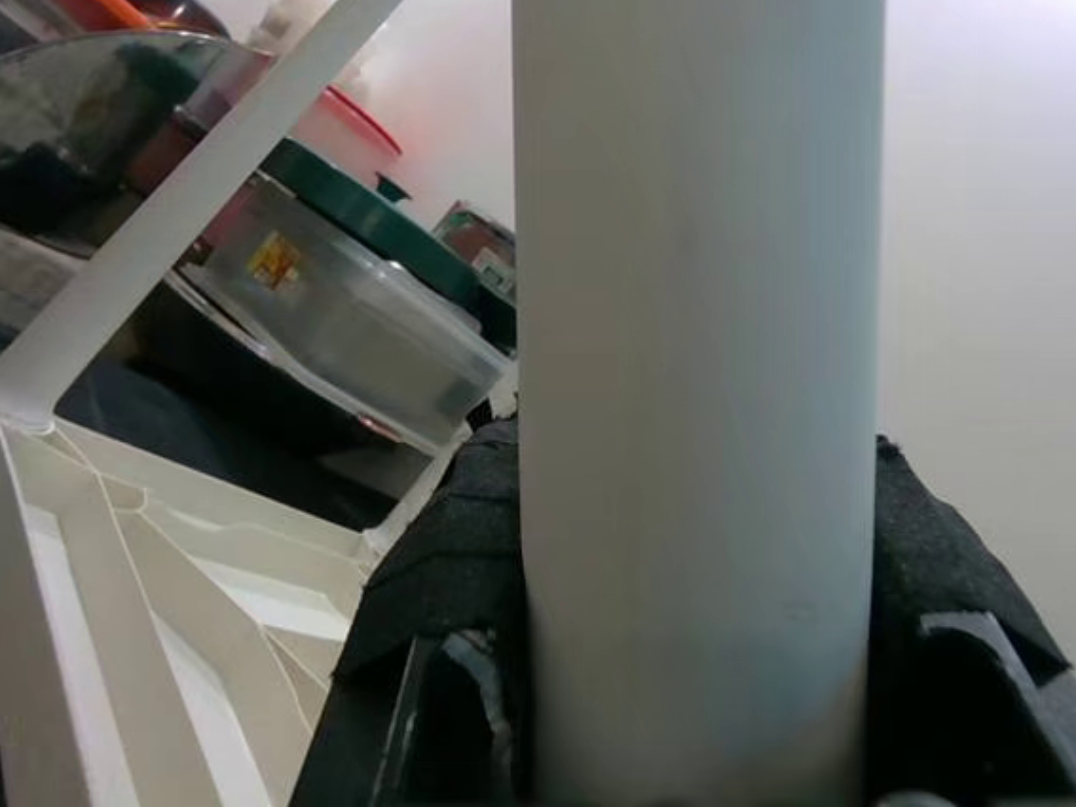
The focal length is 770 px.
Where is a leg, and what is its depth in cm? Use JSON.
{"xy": [699, 331], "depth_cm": 5.5}
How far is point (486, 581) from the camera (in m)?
0.06
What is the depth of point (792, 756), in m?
0.06
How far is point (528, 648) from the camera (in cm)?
6.2
